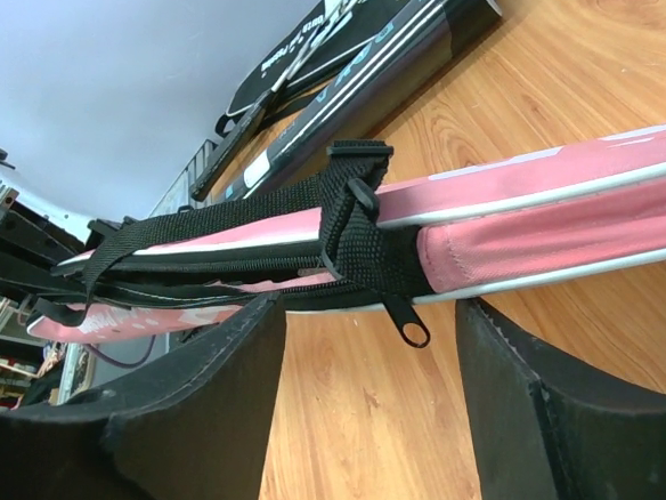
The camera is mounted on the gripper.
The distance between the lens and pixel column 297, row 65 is 69 centimetres.
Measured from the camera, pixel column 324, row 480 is 40 centimetres away.
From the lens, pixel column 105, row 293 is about 31 centimetres away.
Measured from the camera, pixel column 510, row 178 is 14 centimetres away.
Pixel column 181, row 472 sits 7 centimetres from the camera.
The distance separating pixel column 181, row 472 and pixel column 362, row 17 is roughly 63 centimetres.
